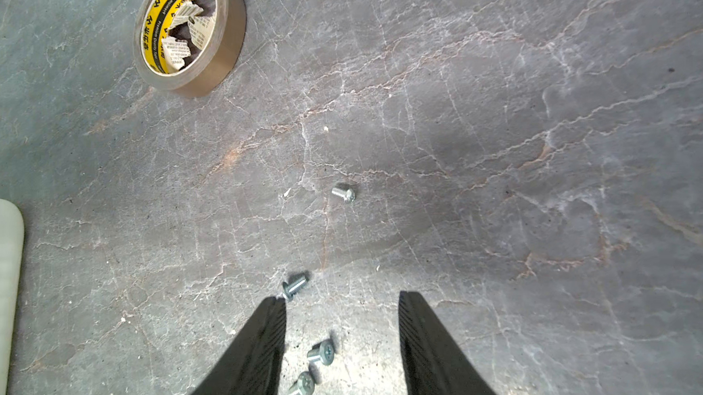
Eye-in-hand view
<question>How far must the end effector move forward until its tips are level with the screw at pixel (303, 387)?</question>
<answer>2.4 centimetres.</answer>
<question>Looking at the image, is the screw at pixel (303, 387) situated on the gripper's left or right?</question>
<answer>Left.</answer>
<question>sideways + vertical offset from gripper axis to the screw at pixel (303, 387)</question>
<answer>Left 2.3 centimetres / down 9.3 centimetres.</answer>
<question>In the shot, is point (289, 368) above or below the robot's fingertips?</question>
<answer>Below.</answer>
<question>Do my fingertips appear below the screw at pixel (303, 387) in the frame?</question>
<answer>No.</answer>
